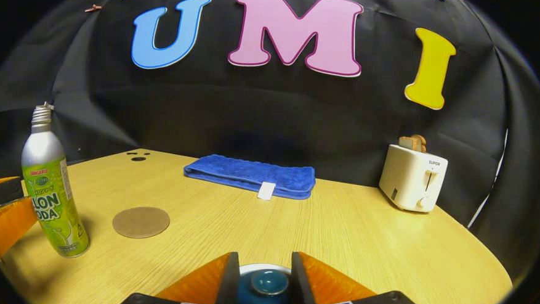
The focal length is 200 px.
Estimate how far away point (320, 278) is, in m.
0.098
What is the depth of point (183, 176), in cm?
54.0
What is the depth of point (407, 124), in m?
0.509
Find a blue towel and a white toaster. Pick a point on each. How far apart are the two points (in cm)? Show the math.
Blue towel: pixel (237, 172), depth ≈ 57.7 cm
White toaster: pixel (415, 169), depth ≈ 39.6 cm
Offset in the image plane ≈ 46.4 cm
Depth offset = 57.7 − 39.6 = 18.1 cm
Straight-line distance = √(offset in the image plane² + depth offset²) = √(46.4² + 18.1²) = 49.8 cm
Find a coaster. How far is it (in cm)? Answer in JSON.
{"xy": [141, 222], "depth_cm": 26.3}
